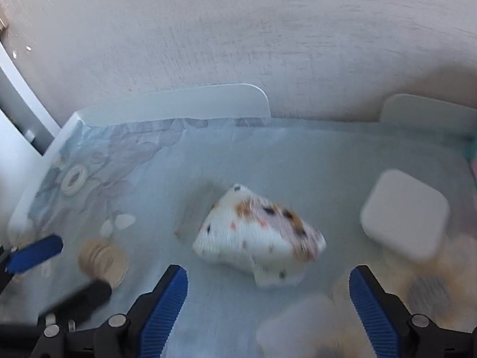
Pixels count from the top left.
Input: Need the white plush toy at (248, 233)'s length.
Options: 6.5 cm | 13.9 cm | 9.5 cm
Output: 6.5 cm
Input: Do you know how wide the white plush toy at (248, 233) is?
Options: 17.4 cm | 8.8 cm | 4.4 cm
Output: 4.4 cm
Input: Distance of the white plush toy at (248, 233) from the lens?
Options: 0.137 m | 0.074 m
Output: 0.137 m
